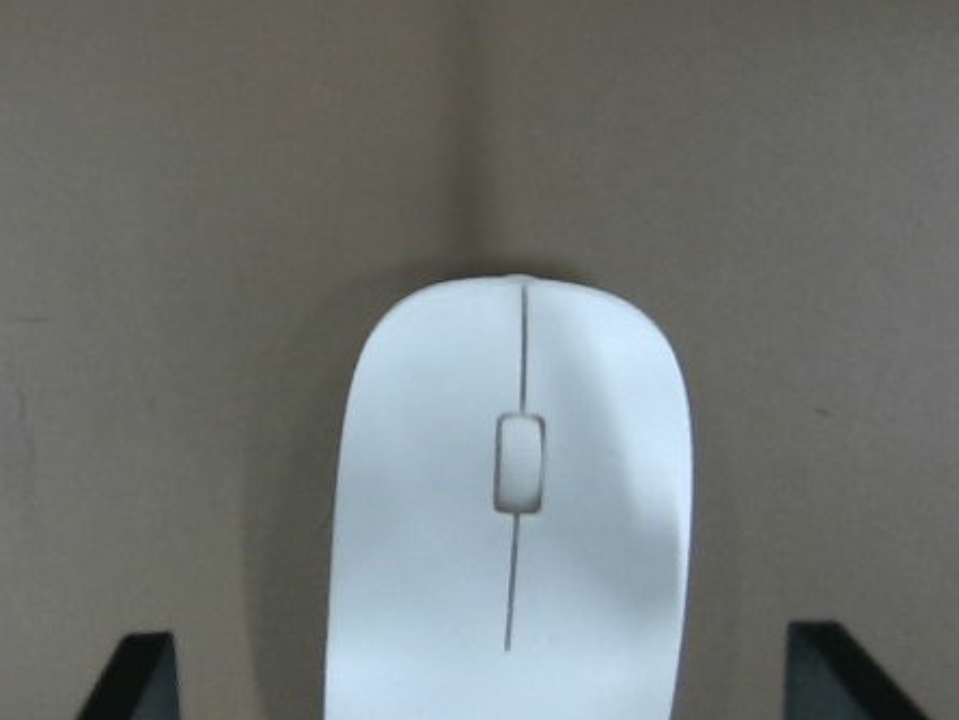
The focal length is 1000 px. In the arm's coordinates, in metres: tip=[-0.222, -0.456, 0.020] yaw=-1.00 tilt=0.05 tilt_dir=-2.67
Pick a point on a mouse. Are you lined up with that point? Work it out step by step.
Mouse: at (513, 488)
Going straight down, the gripper lands at: (470, 616)
Error right in the image ≈ 0.007 m
Error up in the image ≈ 0.023 m
Image right, in the arm's axes = (cos(yaw), sin(yaw)) = (cos(-1.00), sin(-1.00)) = (0.540, -0.841)
Image up, in the arm's axes = (-sin(yaw), cos(yaw)) = (0.841, 0.540)
Move = error right × image right + error up × image up = 0.007 × (0.540, -0.841) + 0.023 × (0.841, 0.540) = (0.023, 0.007) m
Target = tip + move = (-0.222, -0.456) + (0.023, 0.007) = (-0.199, -0.449) m
Distance to move = √(0.023² + 0.007²) = 0.024 m
Lined up (within 0.02 m)? 0.024 ≥ 0.02, so no
